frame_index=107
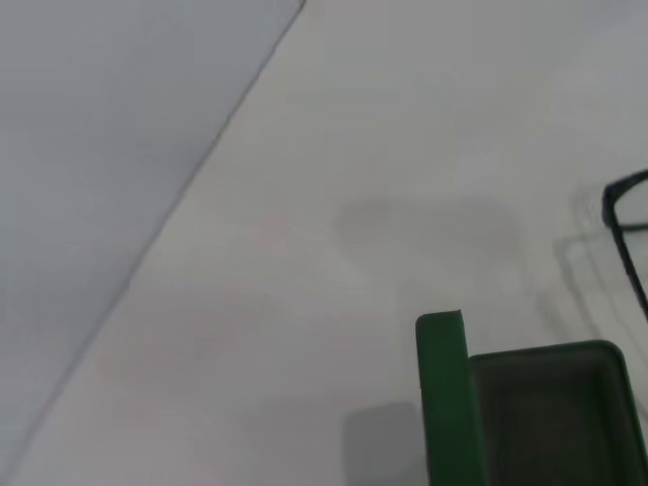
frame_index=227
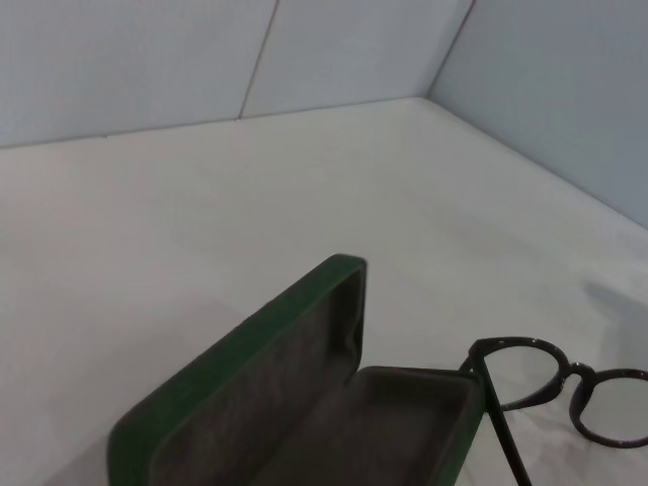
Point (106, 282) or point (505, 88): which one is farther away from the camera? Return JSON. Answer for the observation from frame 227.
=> {"estimate": "point (505, 88)"}
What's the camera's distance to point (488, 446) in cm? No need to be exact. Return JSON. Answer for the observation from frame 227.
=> {"estimate_cm": 32}
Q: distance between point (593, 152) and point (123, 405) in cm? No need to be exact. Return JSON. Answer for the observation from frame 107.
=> {"estimate_cm": 30}
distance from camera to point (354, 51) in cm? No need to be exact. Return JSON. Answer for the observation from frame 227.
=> {"estimate_cm": 60}
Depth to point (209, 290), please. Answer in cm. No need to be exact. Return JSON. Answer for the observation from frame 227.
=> {"estimate_cm": 33}
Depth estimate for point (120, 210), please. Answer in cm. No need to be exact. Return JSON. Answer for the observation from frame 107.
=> {"estimate_cm": 36}
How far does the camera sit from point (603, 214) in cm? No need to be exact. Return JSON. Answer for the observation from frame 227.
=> {"estimate_cm": 72}
